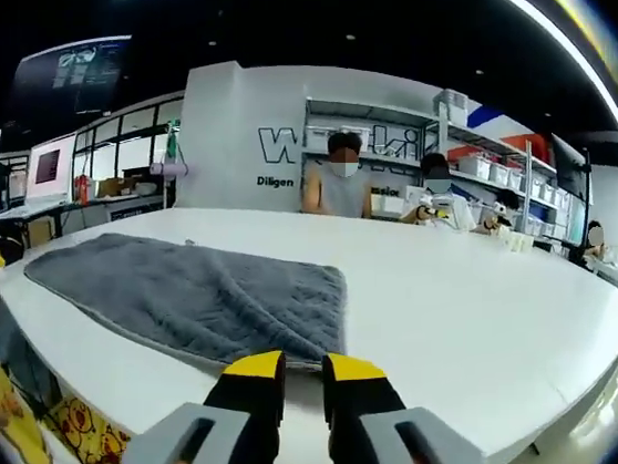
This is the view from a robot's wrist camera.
### Give me the range from the camera to the table at (481, 289). I need it in m. A rough figure will do.
0.4

### 0.35 meters: is the surface at (182, 223) farther than that from the camera? (yes/no)
yes

### How far away from the viewer does the surface at (477, 247) sit (m)? A rough figure will do.
0.7

